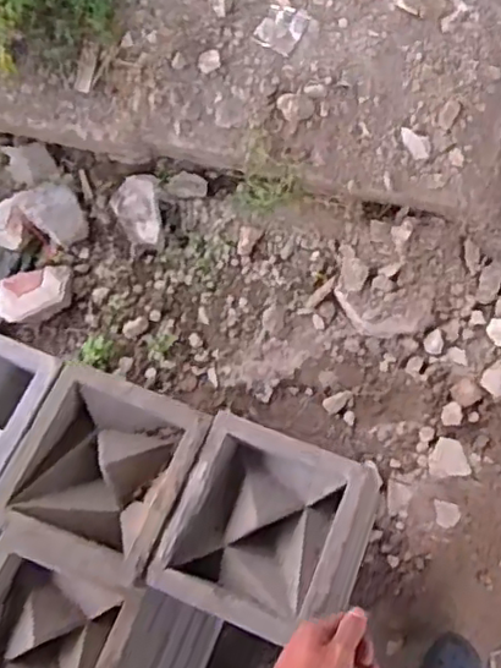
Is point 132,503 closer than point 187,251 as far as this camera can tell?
Yes

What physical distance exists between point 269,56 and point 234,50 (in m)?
0.073

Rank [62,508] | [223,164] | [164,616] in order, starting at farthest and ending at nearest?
1. [223,164]
2. [164,616]
3. [62,508]

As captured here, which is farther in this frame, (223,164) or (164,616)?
(223,164)

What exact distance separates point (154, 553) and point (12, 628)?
0.765 feet

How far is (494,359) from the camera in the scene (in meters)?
1.471

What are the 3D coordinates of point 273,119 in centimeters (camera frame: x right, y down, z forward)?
(4.7, -43.4, 138.5)

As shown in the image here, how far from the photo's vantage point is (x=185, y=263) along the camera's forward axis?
5.282 feet

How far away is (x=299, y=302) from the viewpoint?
155.5 centimetres

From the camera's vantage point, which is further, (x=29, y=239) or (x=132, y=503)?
(x=29, y=239)

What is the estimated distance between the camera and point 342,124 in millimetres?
1378

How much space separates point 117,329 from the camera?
62.92 inches

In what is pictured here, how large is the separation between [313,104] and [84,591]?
3.075 ft

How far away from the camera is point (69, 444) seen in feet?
2.940

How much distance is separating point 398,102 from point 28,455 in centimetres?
96.1

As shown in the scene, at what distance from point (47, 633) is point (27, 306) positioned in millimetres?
778

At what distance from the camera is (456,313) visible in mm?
1505

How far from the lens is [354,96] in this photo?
4.487ft

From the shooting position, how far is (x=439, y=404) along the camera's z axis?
1484mm

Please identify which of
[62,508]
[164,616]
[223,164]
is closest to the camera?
[62,508]

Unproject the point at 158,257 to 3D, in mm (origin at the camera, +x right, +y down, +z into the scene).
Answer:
(-199, -178, 1617)

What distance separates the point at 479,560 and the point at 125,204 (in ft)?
3.396

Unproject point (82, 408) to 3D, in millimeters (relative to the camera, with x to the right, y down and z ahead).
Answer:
(-195, 82, 904)
